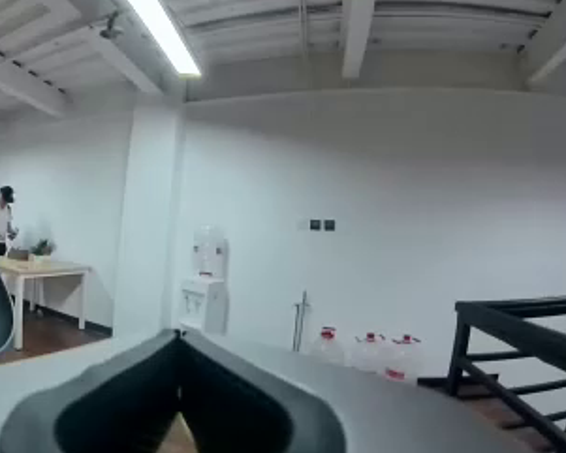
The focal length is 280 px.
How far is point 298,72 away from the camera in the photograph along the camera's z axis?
2441 millimetres

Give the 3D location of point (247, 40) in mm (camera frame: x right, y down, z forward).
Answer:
(-206, -1559, 2161)

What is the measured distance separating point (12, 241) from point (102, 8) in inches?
112.49

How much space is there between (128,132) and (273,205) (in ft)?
5.452

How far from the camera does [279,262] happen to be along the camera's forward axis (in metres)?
2.364

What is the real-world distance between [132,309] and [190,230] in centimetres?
88.3

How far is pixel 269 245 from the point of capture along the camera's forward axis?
2.376 meters

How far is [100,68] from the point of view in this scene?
7.382ft

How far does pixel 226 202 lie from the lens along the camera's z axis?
7.911ft

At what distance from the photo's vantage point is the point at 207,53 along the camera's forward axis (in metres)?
2.290

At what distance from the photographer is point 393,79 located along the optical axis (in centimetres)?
238.0

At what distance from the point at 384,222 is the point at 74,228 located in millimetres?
2976

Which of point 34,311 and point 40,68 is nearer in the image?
point 40,68

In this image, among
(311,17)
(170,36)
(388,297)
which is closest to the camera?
(170,36)

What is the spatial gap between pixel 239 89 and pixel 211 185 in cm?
93.7

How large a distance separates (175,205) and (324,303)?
1.474 metres

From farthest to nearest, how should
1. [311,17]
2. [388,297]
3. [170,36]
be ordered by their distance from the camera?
[388,297], [311,17], [170,36]

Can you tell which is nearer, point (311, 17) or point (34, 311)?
point (311, 17)

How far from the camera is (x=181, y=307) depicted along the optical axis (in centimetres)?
214.0

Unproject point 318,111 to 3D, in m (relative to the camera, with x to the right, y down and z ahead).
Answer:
(0.337, -0.952, 2.416)

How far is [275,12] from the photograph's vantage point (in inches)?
73.34

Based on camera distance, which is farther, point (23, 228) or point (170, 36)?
point (23, 228)

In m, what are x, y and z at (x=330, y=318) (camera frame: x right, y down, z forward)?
(0.383, 0.710, 2.314)
